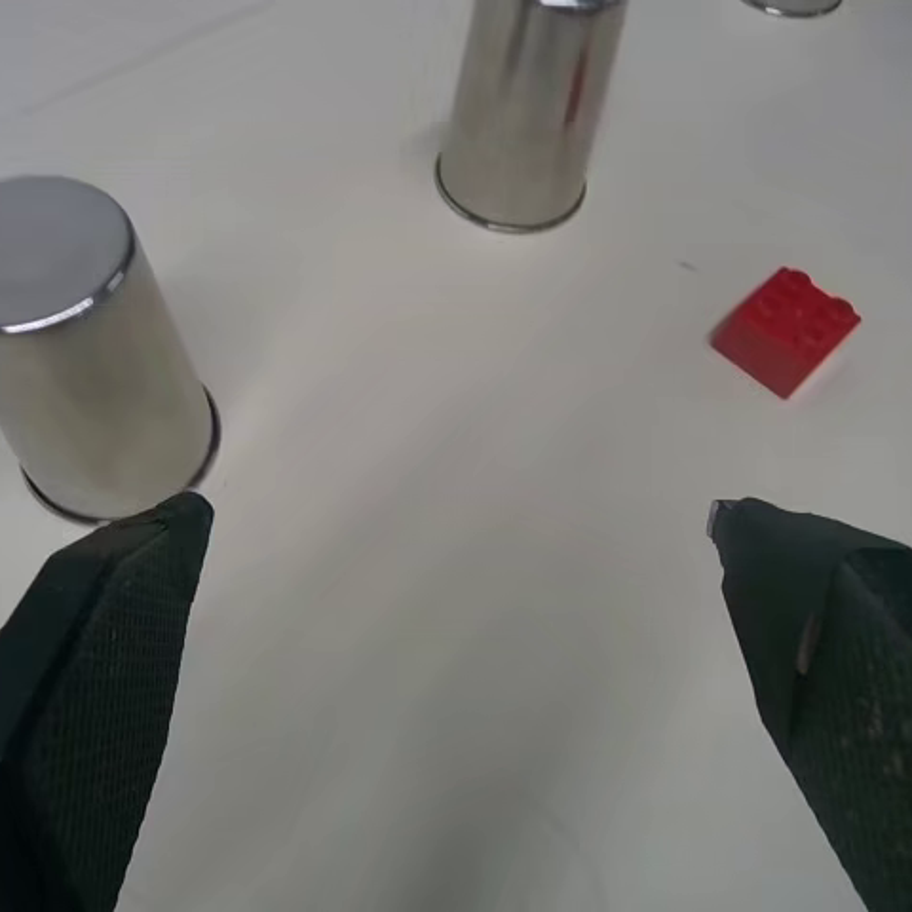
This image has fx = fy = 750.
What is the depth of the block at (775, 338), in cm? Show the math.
Actual size ≈ 3.6 cm
Edge pixels: (745, 370), (822, 290)
Apparent size = √((822 − 745)² + (370 − 290)²) = 111 px
Depth = focal length × actual size ÷ apparent size = 750 × 3.6 ÷ 111 = 24.3 cm
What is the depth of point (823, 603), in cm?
7.3
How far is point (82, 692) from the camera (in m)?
0.064
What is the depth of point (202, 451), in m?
0.226
